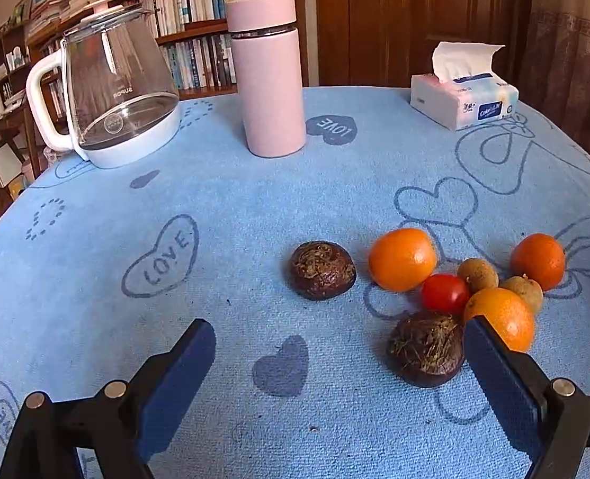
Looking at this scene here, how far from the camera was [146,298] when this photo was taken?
8.13 inches

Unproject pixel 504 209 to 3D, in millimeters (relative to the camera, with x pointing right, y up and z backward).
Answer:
(174, 25, -230)

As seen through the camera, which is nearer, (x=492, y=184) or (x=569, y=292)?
(x=569, y=292)

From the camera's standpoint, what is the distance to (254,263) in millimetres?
222

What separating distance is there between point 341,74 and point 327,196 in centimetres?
111.1

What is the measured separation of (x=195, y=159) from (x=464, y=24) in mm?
1143

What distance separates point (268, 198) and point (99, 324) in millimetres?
168

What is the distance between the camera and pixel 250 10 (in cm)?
22.3

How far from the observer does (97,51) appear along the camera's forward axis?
28.1 cm

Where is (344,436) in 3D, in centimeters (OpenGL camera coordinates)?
(2.1, -9.5, -13.4)

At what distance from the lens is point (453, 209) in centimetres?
23.6

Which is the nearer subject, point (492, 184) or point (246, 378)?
point (246, 378)

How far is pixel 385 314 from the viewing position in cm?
18.2

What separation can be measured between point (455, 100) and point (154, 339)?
37.0cm

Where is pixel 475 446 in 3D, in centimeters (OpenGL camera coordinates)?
(8.3, -10.3, -11.6)

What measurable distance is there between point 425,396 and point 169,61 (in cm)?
143.3

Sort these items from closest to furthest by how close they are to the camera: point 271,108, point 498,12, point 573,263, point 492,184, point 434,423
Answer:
point 434,423 → point 573,263 → point 492,184 → point 271,108 → point 498,12

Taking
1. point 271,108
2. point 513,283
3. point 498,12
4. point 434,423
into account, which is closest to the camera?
point 434,423

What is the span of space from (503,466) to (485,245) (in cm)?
15.4

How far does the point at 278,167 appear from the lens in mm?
303

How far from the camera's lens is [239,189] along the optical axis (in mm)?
283

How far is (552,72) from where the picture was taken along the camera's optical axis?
605 millimetres

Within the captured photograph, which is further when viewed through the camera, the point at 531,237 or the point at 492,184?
the point at 492,184
